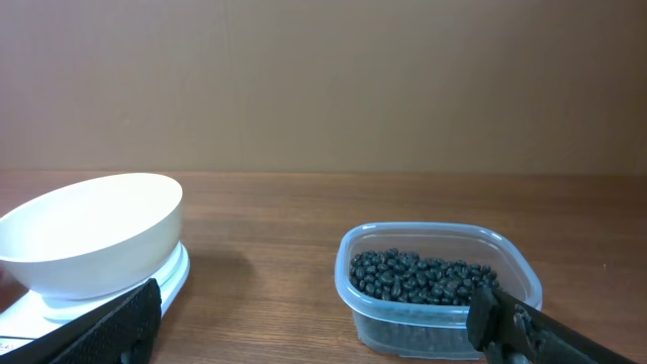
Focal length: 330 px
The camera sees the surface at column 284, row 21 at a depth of 0.535 m.
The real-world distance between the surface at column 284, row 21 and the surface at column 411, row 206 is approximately 0.362 m.
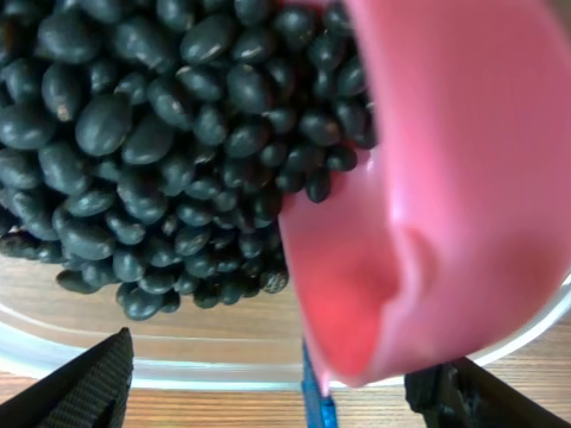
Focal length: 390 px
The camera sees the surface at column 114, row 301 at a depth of 0.189 m.
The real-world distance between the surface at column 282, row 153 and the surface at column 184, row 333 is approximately 0.154 m.
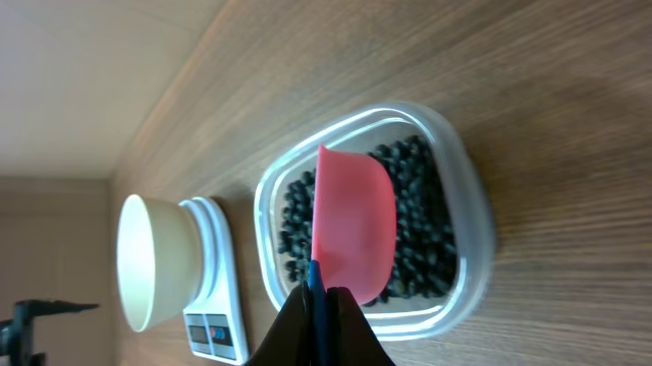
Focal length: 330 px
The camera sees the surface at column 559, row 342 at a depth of 0.170 m.
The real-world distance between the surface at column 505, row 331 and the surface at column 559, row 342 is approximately 0.026 m.
